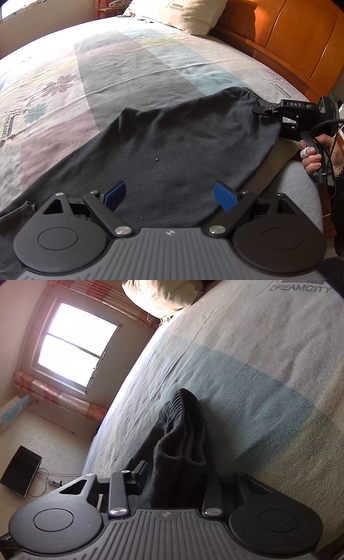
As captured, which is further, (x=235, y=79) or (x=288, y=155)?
(x=235, y=79)

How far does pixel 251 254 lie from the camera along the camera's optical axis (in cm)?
4.3

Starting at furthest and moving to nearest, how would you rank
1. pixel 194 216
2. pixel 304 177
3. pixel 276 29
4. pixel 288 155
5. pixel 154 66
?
pixel 276 29 > pixel 154 66 > pixel 288 155 > pixel 304 177 > pixel 194 216

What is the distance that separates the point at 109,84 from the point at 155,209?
30.1cm

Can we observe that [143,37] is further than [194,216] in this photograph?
Yes

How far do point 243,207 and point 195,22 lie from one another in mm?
880

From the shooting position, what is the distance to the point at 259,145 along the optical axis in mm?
274

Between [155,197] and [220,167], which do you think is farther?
[220,167]

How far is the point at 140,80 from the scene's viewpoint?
0.36m

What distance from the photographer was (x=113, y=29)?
2.237 ft

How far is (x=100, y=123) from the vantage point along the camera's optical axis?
0.892 feet

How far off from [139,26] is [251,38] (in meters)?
0.63

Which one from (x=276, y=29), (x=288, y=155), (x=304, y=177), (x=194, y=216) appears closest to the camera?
(x=194, y=216)

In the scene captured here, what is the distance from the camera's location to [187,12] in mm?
615

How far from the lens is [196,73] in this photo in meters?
0.42

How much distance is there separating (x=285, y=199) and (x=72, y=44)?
86.0 centimetres

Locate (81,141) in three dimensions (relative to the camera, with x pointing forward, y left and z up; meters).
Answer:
(0.243, 0.150, 0.008)

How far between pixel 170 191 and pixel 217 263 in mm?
166

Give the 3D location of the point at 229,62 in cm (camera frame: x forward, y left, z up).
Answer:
(51.2, -21.8, 30.9)

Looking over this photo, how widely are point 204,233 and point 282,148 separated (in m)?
0.33

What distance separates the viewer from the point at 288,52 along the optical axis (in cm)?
47.6

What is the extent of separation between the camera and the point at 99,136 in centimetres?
23.2

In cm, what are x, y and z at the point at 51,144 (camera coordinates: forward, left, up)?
(23.1, 21.3, 0.2)
